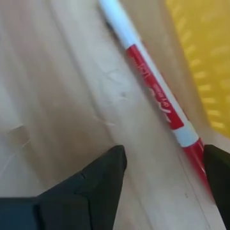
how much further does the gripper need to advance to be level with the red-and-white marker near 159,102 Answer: roughly 0.3 inches
